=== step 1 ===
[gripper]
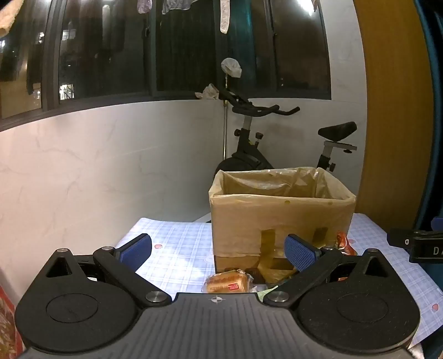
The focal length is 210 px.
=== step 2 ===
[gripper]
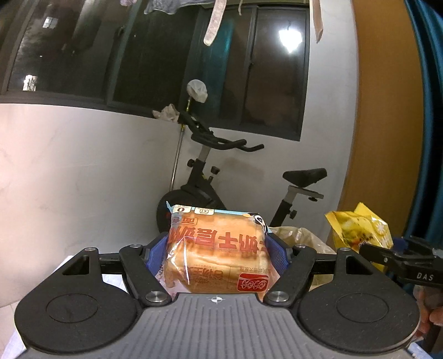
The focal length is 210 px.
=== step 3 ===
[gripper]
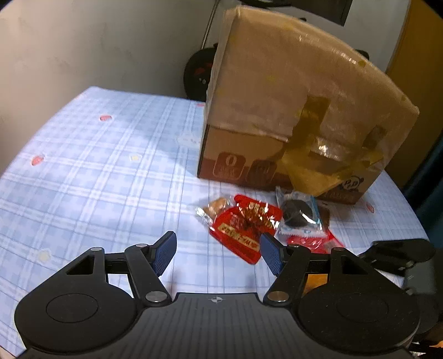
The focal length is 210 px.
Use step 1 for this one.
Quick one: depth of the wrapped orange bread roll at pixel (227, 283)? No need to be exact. About 353 millimeters
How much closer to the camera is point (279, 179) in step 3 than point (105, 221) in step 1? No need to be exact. 730 millimeters
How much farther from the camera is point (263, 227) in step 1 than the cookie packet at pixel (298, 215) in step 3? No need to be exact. 117 millimeters
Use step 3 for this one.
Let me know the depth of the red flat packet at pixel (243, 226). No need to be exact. About 218 millimeters
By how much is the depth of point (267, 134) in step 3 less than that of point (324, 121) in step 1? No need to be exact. 922 millimeters
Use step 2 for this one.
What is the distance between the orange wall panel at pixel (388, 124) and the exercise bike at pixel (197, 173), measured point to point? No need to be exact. About 989 millimeters
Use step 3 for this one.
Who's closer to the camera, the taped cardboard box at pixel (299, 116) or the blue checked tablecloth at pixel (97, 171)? The taped cardboard box
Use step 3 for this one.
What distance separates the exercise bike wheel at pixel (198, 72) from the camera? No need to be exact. About 1072 millimeters
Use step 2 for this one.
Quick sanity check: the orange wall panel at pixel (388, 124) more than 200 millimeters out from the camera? Yes
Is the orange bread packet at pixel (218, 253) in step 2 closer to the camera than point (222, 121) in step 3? Yes
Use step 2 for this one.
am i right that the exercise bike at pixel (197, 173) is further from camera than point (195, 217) Yes
